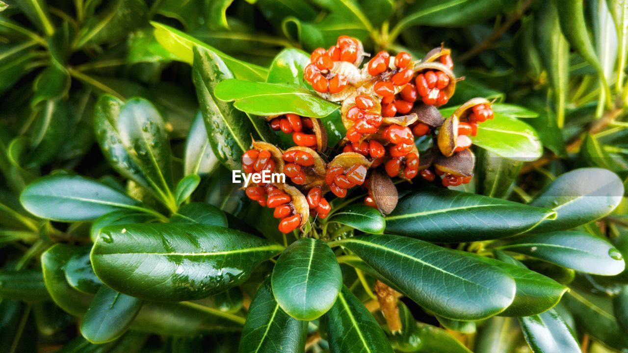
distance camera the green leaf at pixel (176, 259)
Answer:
Maybe 14.4 centimeters.
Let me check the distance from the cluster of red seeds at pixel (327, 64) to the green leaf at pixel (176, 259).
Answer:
Close to 7.8 centimeters.
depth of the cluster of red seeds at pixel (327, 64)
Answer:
About 15.3 centimeters from the camera.
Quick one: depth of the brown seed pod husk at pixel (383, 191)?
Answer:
Looks like 16.5 centimeters.
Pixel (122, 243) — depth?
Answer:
Around 13.7 centimeters.
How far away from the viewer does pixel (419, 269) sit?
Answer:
14.7 centimeters.
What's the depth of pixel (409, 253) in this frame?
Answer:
Estimated at 15.3 centimeters.
